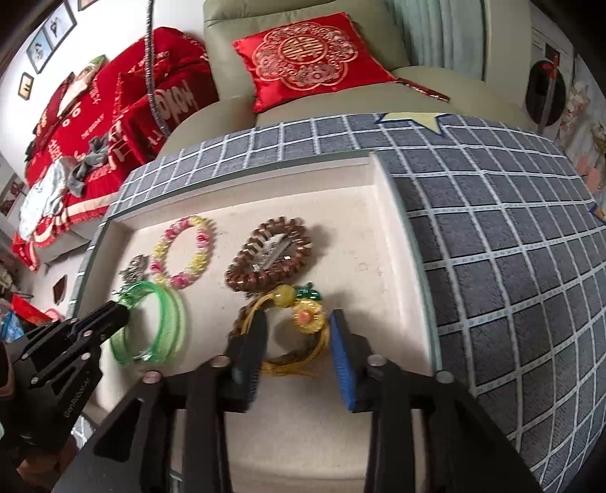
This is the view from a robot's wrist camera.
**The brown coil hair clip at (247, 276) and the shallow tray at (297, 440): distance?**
around 10.4 cm

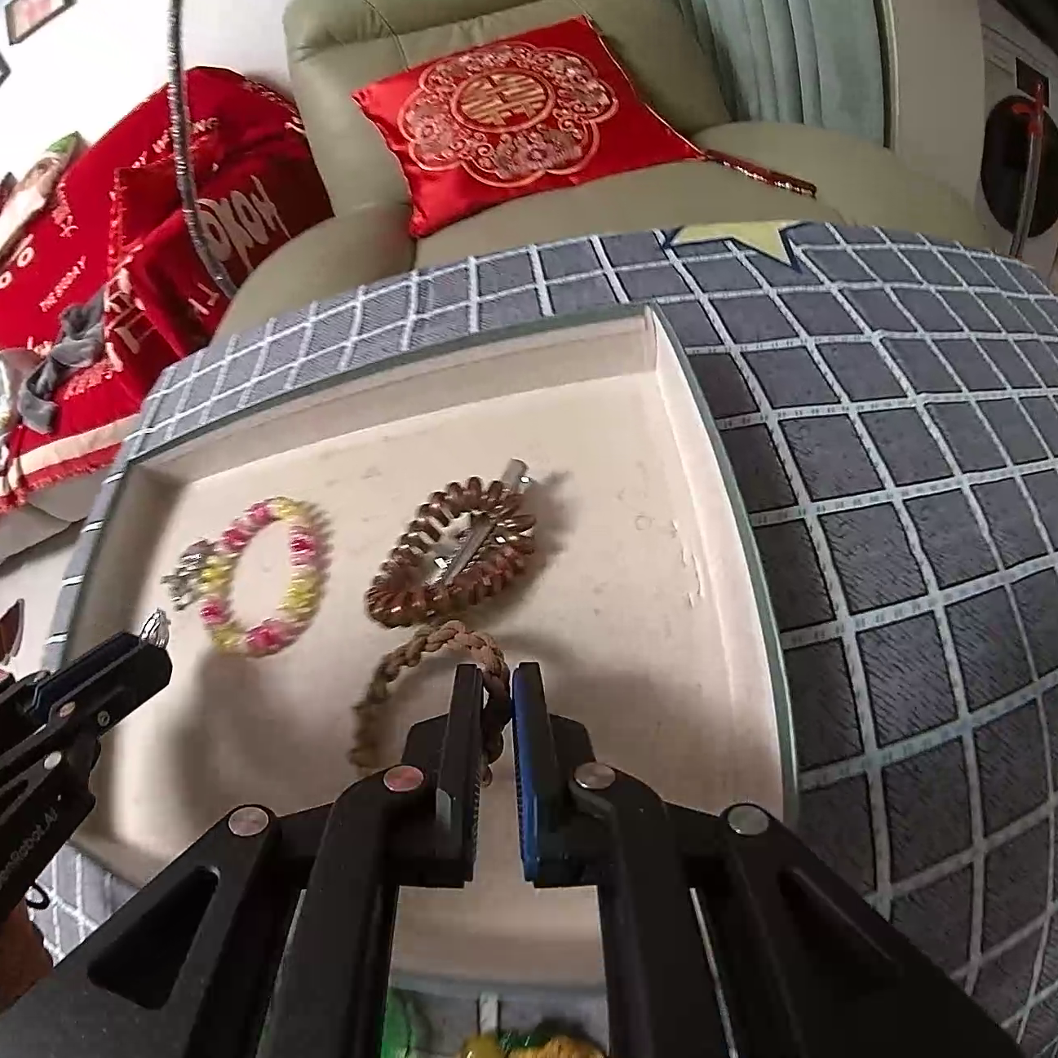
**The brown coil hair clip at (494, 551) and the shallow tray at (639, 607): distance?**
around 4.9 cm

